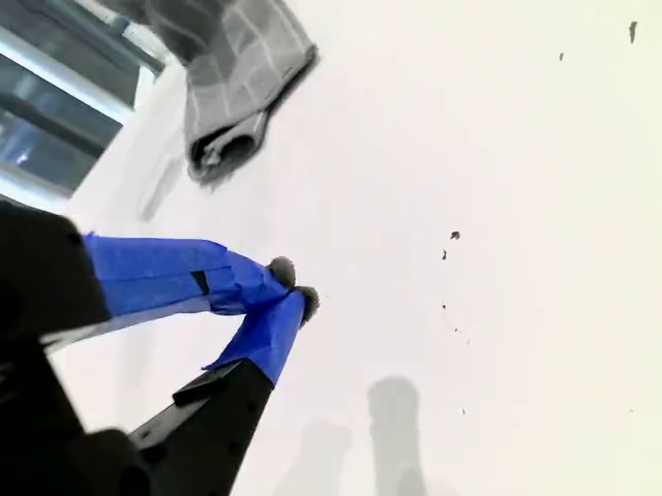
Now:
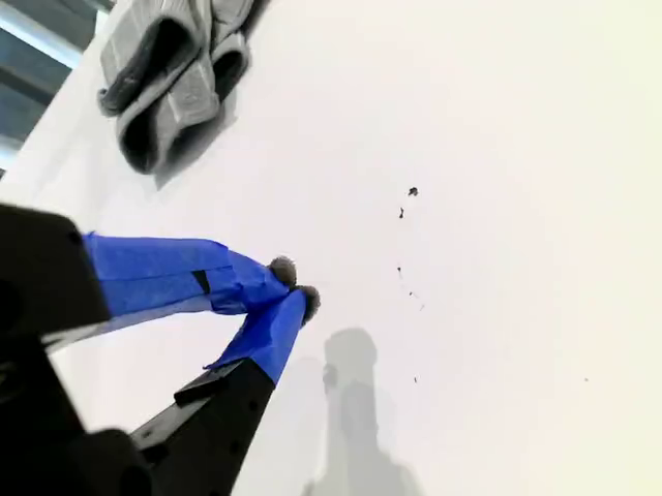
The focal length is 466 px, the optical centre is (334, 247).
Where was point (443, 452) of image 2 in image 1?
[491, 482]
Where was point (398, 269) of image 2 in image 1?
[443, 306]
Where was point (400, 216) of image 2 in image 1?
[443, 258]
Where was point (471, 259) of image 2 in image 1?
[513, 297]
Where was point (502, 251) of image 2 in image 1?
[542, 290]
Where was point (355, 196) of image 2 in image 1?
[398, 239]
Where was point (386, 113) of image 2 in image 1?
[426, 162]
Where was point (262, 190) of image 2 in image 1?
[307, 233]
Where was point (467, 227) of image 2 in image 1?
[507, 268]
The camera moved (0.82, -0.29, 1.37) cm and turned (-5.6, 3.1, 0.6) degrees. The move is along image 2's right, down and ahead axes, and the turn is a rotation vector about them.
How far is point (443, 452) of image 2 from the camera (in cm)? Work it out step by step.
Match in image 1: (491, 482)
Lens distortion: small
Corrected for the turn = (491, 482) rotated by (5.6, -3.1, -0.6) degrees = (460, 423)
Disparity in y = 423 - 452 = -29 px
Pixels from centre = 423 - 247 = 176 px
Depth = (focal length * move down - pixels from centre * move ahead) / disparity = (466 * (-0.29) - 176 * 1.37) / (-29) = (-135.14 - 241.12) / (-29) = -376.26 / (-29) = 13.0 cm
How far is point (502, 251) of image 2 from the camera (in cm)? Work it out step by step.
Match in image 1: (542, 290)
Lens distortion: small
Corrected for the turn = (542, 290) rotated by (5.6, -3.1, -0.6) degrees = (512, 242)
Disparity in x = 512 - 502 = 10 px
Pixels from centre = 512 - 334 = 178 px
Depth = (focal length * move right - pixels from centre * move ahead) / disparity = (466 * 0.82 - 178 * 1.37) / 10 = (382.12 - 243.86) / 10 = 138.26 / 10 = 13.8 cm
